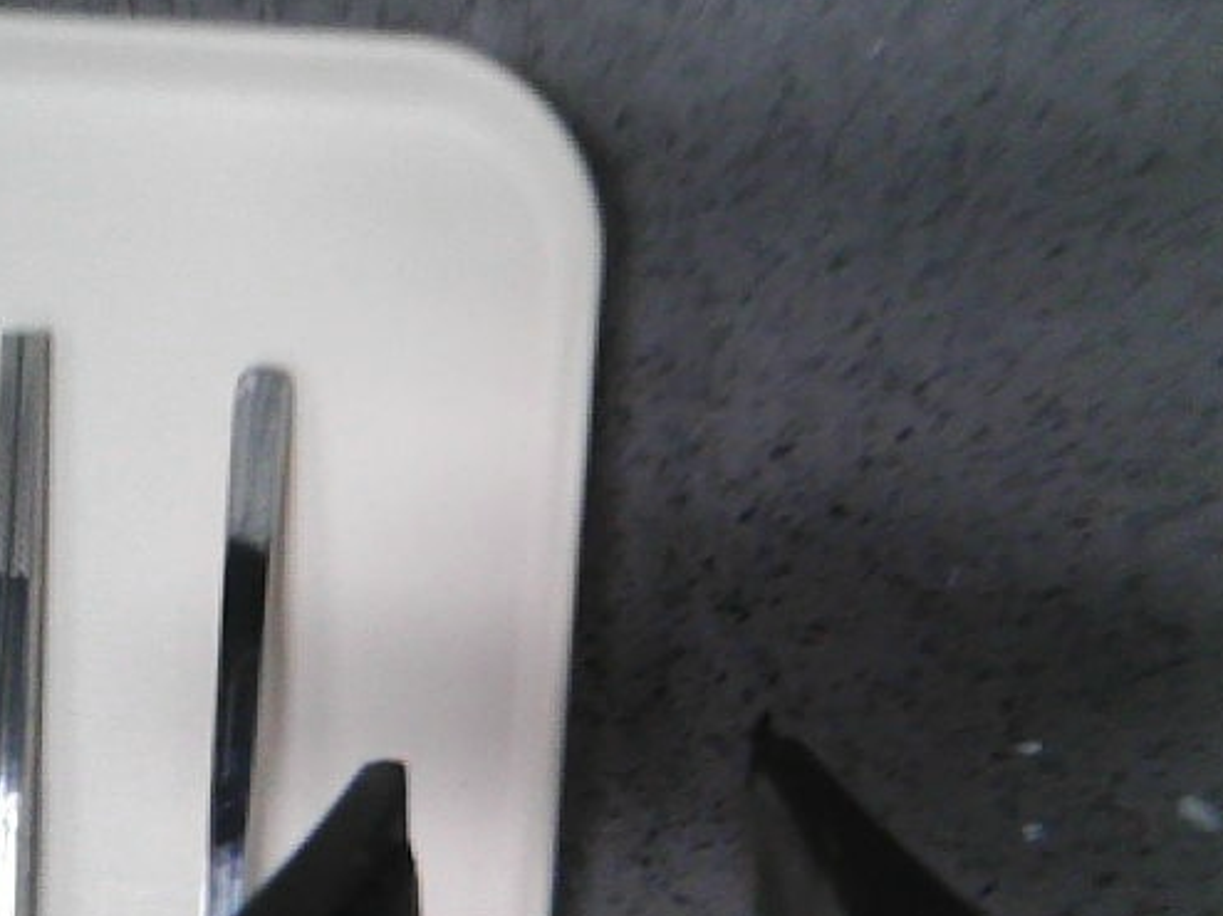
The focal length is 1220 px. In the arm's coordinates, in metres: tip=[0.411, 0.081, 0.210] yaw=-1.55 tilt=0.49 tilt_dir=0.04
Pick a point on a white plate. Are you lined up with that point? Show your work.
White plate: at (355, 211)
Spot straight below the gripper: (591, 762)
Offset right in the picture ~ -0.039 m
Offset up in the picture ~ 0.096 m
Picture right, in the arm's axes = (cos(yaw), sin(yaw)) = (cos(-1.55), sin(-1.55)) = (0.021, -1.000)
Picture up, in the arm's axes = (-sin(yaw), cos(yaw)) = (1.000, 0.021)
Move = offset right * picture right + offset up * picture up = -0.039 * (0.021, -1.000) + 0.096 * (1.000, 0.021) = (0.095, 0.041) m
Goal = tip + move = (0.411, 0.081) + (0.095, 0.041) = (0.506, 0.122) m
Distance to move = sqrt(0.095**2 + 0.041**2) = 0.103 m
Lined up (within 0.02 m)? 0.103 >= 0.02, so no
